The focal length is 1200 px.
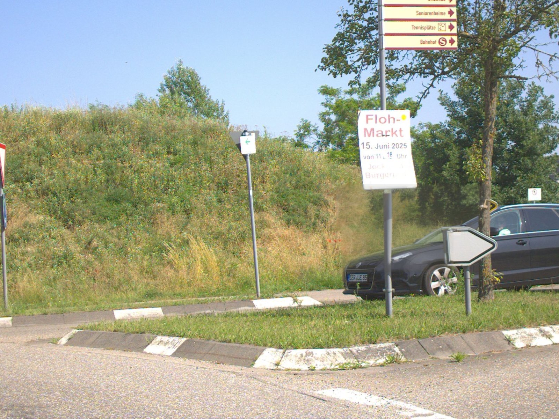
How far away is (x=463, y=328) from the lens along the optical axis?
12.0 m

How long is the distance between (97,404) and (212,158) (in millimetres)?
21986

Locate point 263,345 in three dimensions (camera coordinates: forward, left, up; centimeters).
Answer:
(1097, 15, -124)

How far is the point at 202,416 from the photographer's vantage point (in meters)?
8.08

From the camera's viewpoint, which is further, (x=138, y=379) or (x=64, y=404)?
(x=138, y=379)

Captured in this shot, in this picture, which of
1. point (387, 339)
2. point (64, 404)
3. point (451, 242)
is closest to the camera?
point (64, 404)

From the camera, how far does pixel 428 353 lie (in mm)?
10669

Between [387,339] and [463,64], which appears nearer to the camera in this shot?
[387,339]

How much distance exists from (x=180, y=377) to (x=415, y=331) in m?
2.54

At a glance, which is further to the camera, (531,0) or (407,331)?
(531,0)

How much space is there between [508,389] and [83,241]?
18.3 m

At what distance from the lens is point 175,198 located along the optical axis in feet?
92.7

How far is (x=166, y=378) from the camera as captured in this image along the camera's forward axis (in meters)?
9.88

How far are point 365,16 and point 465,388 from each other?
624 centimetres

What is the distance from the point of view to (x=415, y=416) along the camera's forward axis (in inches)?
316

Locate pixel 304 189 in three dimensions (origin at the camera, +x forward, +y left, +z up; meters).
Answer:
(30.30, -0.63, 0.51)

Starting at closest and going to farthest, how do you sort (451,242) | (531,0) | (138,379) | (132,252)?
(138,379) → (451,242) → (531,0) → (132,252)

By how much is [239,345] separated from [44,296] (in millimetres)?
13108

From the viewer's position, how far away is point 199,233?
27.3m

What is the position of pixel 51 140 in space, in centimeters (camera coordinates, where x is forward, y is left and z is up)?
(2972, 569, 170)

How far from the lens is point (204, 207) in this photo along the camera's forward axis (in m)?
28.2

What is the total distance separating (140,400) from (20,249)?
17.6 metres

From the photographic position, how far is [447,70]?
15373mm
